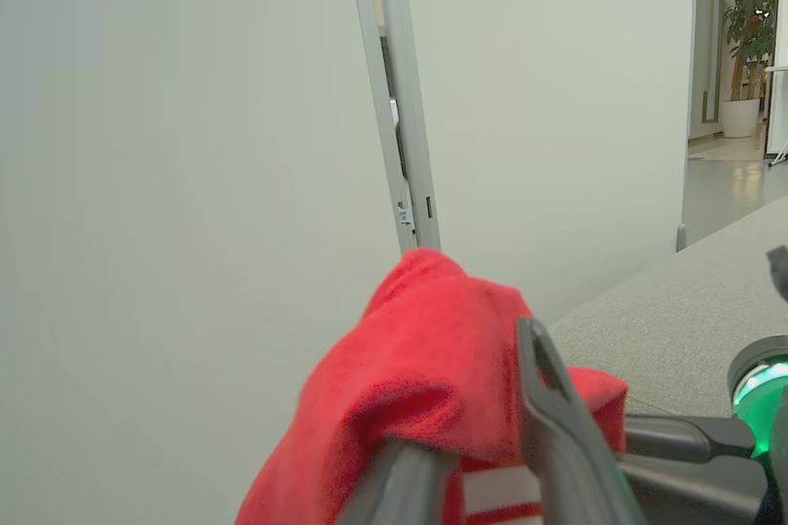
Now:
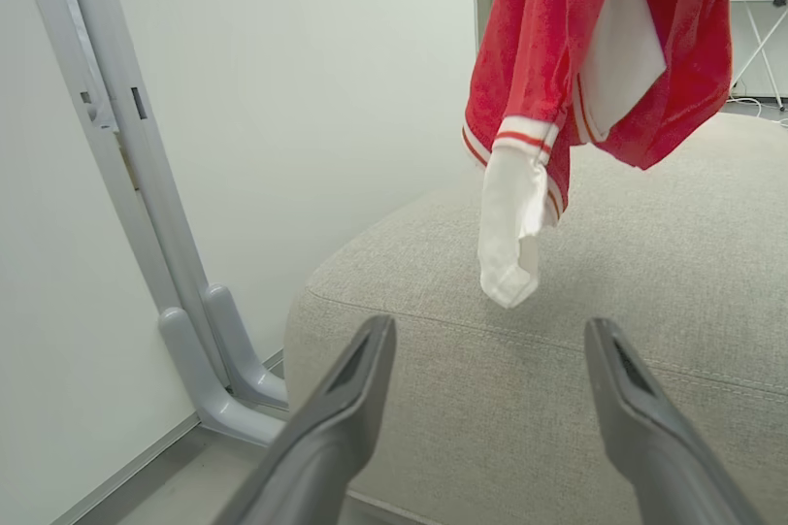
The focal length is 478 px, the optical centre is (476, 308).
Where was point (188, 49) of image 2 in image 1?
[462, 165]
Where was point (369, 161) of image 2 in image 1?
[583, 236]
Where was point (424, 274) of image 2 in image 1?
[622, 358]
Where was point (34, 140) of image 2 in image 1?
[367, 235]
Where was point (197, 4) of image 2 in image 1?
[471, 133]
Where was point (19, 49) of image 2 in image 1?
[367, 179]
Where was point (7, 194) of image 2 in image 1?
[349, 270]
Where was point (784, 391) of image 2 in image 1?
out of view
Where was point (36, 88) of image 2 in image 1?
[373, 202]
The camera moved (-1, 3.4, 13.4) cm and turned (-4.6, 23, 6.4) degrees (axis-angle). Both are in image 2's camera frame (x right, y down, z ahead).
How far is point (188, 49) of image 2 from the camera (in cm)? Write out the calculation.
In image 1: (462, 165)
Lens distortion: too large to triangulate
Depth by eye ≈ 54.6 cm
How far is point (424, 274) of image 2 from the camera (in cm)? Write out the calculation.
In image 1: (622, 358)
Lens distortion: small
Without the rotation = (622, 358) rotated by (4.6, -23, -6.4) degrees = (428, 313)
Shift in y = 313 − 274 = 39 px
Pixels from centre = 313 − 308 = 5 px
Depth = (focal length × move down − pixels from centre × move ahead) ÷ shift = (478 × 3.4 − 5 × 13.4) ÷ 39 = (1625.2 − 67) ÷ 39 = 1558.2 ÷ 39 = 40.0 cm
